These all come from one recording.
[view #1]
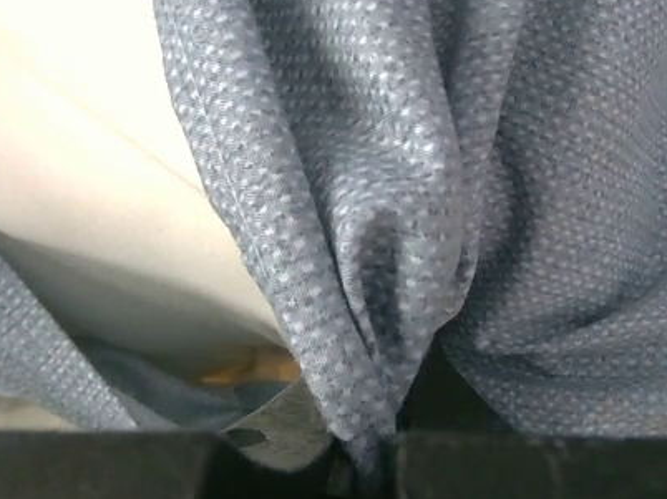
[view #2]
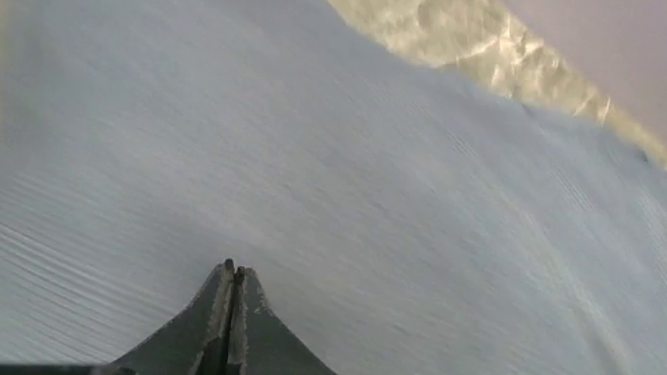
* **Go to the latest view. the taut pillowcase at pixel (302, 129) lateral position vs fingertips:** Right: 34 mm.
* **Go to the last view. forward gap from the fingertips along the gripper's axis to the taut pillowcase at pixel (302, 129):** 208 mm.
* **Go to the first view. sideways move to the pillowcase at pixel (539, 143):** Right: 29 mm.
